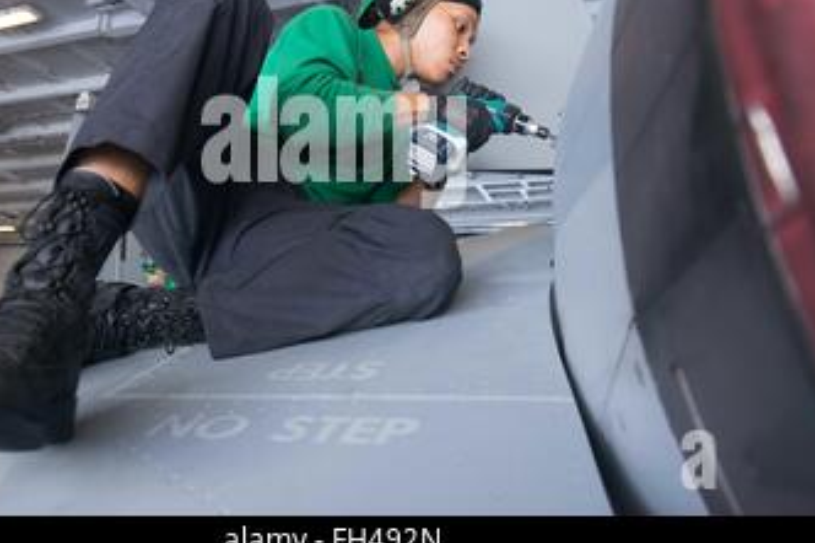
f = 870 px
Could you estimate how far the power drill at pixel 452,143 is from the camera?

1461 mm

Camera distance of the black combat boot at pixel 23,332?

843 mm

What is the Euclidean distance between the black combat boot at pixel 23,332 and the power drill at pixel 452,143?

819 mm

